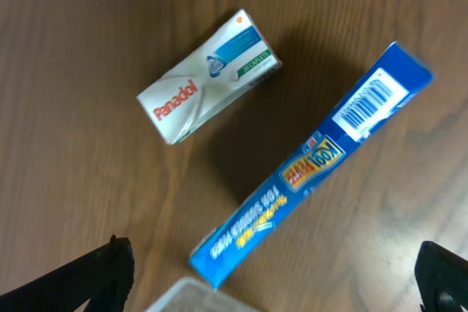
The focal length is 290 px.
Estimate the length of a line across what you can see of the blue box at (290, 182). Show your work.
Actual span: about 16.5 cm
Endpoints: (200, 273), (414, 59)
Apparent span = sqrt((414 - 200)^2 + (273 - 59)^2) = 303 px
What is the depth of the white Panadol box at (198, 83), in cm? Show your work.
Actual span: about 11.8 cm
Endpoints: (151, 119), (261, 37)
Apparent span = sqrt((261 - 151)^2 + (119 - 37)^2) = 137 px
Distance = focal length * actual span / apparent span = 290 * 11.8 / 137 = 25.0 cm
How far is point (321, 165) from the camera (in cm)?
14.8
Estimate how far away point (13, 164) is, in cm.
33.1
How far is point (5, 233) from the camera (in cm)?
34.8
